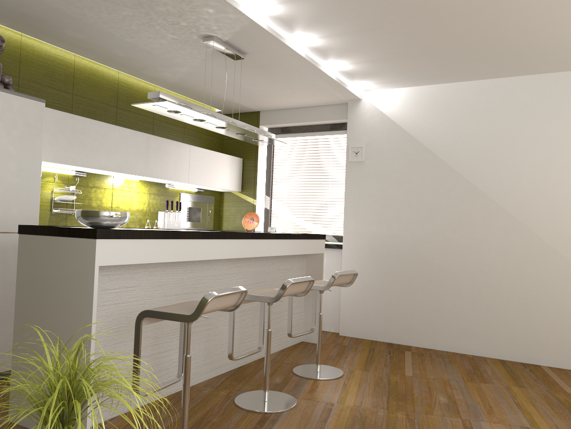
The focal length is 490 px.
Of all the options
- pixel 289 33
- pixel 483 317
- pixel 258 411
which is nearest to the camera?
pixel 258 411

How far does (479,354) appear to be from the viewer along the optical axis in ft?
16.0

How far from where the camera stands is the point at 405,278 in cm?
526

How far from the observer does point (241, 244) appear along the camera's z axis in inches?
149

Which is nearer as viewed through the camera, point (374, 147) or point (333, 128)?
point (374, 147)

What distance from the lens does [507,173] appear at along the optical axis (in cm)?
483

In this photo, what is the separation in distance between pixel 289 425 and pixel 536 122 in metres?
3.65

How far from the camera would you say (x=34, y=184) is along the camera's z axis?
372 cm

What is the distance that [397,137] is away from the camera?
5367mm

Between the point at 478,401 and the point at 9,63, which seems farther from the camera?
the point at 9,63

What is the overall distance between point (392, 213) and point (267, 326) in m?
2.50

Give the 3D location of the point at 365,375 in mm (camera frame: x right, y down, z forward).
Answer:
(656, 1320, 4057)

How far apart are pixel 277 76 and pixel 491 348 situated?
11.1ft

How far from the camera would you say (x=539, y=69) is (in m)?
4.61

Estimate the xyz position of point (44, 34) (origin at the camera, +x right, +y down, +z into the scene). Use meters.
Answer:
(-1.96, -1.46, 4.02)

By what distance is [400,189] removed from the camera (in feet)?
17.5

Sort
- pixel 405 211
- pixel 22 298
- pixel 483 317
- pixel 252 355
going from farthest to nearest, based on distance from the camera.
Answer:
1. pixel 405 211
2. pixel 483 317
3. pixel 252 355
4. pixel 22 298

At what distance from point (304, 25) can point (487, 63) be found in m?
1.84

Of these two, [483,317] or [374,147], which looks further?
[374,147]

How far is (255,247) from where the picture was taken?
3961 mm

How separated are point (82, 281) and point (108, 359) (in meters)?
1.51

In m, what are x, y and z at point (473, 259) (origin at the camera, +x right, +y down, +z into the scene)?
(1.88, 0.45, 4.95)

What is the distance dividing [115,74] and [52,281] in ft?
9.50
